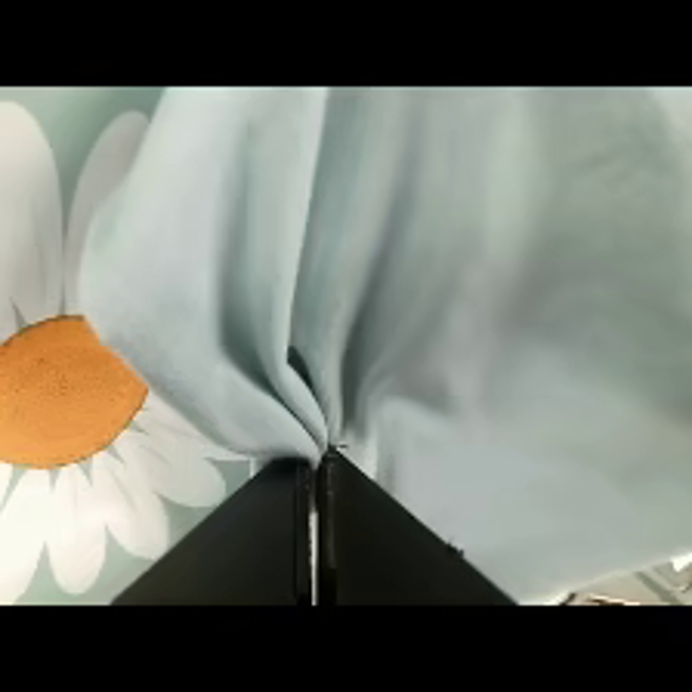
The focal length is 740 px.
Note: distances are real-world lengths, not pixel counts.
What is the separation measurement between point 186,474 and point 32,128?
9.4 centimetres

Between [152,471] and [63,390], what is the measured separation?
0.04m

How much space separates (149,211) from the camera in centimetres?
13.8

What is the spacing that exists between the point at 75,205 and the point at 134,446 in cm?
6.1

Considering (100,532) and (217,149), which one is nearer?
(217,149)

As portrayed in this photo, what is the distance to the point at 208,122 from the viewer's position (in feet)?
0.45

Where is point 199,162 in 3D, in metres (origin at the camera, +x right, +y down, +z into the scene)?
(-0.023, -0.036, 0.137)

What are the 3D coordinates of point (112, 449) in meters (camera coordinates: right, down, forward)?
(-0.049, 0.021, 0.173)

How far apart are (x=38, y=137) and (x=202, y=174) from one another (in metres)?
0.03

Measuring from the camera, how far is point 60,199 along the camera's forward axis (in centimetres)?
13.9

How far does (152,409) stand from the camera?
0.569ft

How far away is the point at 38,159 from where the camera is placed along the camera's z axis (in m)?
0.13

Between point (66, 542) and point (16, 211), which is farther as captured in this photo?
point (66, 542)

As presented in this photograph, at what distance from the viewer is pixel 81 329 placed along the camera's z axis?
15.0 centimetres

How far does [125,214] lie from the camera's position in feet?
0.46

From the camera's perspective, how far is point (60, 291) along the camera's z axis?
147 millimetres

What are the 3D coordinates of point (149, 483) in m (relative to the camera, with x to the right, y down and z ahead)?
(-0.043, 0.031, 0.185)

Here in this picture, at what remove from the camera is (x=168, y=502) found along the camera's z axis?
0.19 metres

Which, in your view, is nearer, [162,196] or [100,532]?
[162,196]

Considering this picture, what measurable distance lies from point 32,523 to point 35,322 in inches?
2.08
